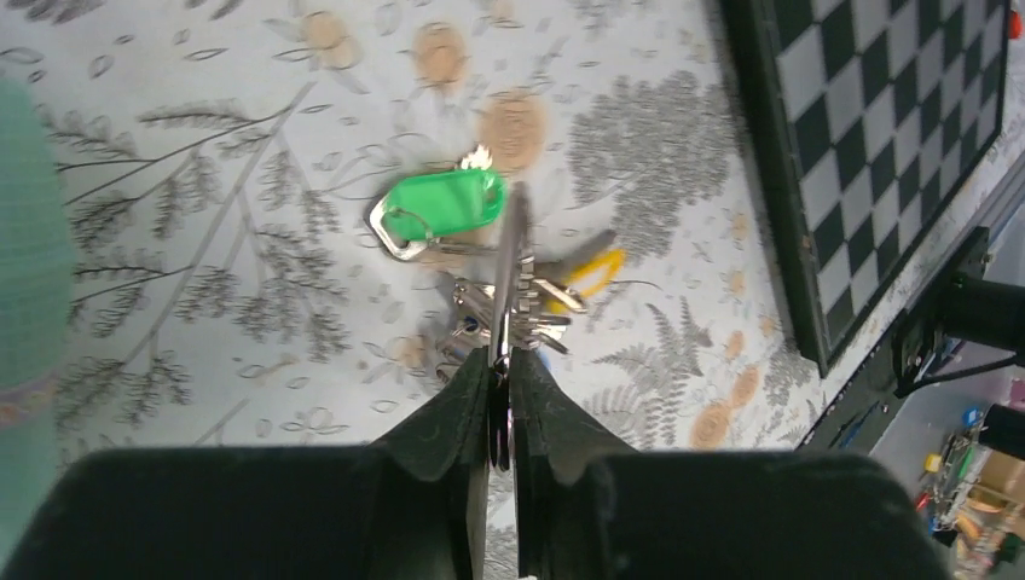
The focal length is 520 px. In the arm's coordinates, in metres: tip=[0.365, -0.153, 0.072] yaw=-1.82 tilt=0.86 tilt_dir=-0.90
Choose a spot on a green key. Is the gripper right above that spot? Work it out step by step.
Green key: at (442, 204)
Where the gripper would land: (421, 316)
Gap right in the picture ≈ 0.008 m
Gap up in the picture ≈ 0.042 m
Picture right, in the arm's axes = (cos(yaw), sin(yaw)) = (cos(-1.82), sin(-1.82)) = (-0.247, -0.969)
Picture up, in the arm's axes = (-sin(yaw), cos(yaw)) = (0.969, -0.247)
Move = gap right · picture right + gap up · picture up = 0.008 · (-0.247, -0.969) + 0.042 · (0.969, -0.247) = (0.039, -0.018) m
New position = tip + move = (0.365, -0.153) + (0.039, -0.018) = (0.404, -0.171) m
Distance to move = √(0.039² + (-0.018)²) = 0.043 m
Lined up (within 0.02 m)? 0.043 ≥ 0.02, so no
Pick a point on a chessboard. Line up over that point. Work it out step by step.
Chessboard: at (869, 75)
Where the gripper would land: (421, 316)
Gap right in the picture ≈ 0.279 m
Gap up in the picture ≈ 0.111 m
Picture right, in the arm's axes = (cos(yaw), sin(yaw)) = (cos(-1.82), sin(-1.82)) = (-0.247, -0.969)
Picture up, in the arm's axes = (-sin(yaw), cos(yaw)) = (0.969, -0.247)
Move = gap right · picture right + gap up · picture up = 0.279 · (-0.247, -0.969) + 0.111 · (0.969, -0.247) = (0.039, -0.298) m
New position = tip + move = (0.365, -0.153) + (0.039, -0.298) = (0.404, -0.451) m
Distance to move = √(0.039² + (-0.298)²) = 0.301 m
Lined up to begin with (within 0.02 m)? 0.301 ≥ 0.02, so no
